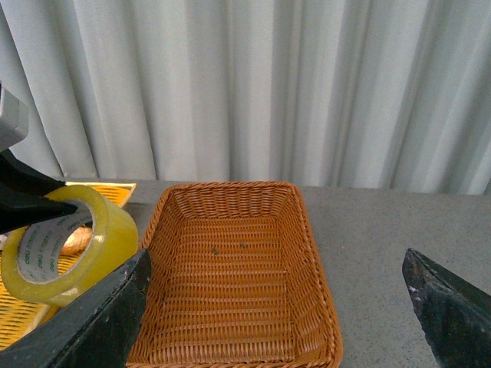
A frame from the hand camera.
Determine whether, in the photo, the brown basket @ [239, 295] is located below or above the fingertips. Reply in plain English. In the photo, the brown basket @ [239, 295] is below the fingertips.
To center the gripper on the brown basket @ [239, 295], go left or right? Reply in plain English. In this image, the brown basket @ [239, 295] sits on the gripper's left.
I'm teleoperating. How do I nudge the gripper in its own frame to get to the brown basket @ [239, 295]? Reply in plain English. In the end effector's frame, the offset from the fingertips to the brown basket @ [239, 295] is 1.7 centimetres left, 25.8 centimetres down and 20.4 centimetres forward.
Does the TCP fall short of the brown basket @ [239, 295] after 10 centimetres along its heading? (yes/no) yes
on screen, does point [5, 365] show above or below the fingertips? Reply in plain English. In the image, point [5, 365] is below the fingertips.
